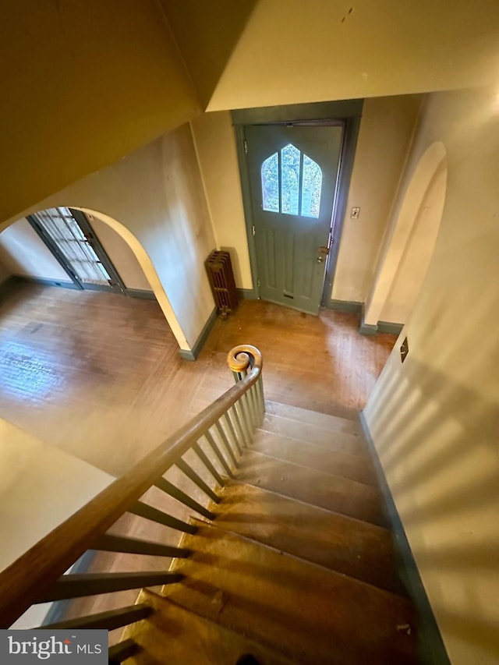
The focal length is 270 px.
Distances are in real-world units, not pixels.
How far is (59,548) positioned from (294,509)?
118 cm

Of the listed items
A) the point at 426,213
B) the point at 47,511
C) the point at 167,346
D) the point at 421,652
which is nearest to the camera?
the point at 421,652

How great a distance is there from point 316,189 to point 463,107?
1332 mm

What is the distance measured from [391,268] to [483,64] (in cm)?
177

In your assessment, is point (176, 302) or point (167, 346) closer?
point (176, 302)

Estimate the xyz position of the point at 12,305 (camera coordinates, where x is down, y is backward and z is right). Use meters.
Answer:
(-0.41, -4.09, -3.59)

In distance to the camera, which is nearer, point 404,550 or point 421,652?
point 421,652

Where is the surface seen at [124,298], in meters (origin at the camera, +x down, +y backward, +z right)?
(-0.49, -3.96, -1.83)

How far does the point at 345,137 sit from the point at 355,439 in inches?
92.5

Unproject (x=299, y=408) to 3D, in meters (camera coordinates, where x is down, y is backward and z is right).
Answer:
(0.68, -2.45, 0.45)

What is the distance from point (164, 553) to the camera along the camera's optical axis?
38.2 inches

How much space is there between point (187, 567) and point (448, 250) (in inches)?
70.5

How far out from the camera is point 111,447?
2480 mm

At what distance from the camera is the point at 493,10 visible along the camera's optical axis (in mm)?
762

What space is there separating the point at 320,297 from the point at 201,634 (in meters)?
2.84

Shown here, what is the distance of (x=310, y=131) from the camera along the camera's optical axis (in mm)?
2131

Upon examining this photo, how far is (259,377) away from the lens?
1.69m

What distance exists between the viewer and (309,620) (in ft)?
3.38

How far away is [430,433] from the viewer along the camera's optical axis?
123 cm

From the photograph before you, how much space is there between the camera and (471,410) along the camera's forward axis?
94cm

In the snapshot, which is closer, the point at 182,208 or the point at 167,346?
the point at 182,208

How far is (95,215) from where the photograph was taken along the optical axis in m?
1.79

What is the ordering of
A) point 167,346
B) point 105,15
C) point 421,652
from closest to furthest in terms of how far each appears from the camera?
point 105,15
point 421,652
point 167,346
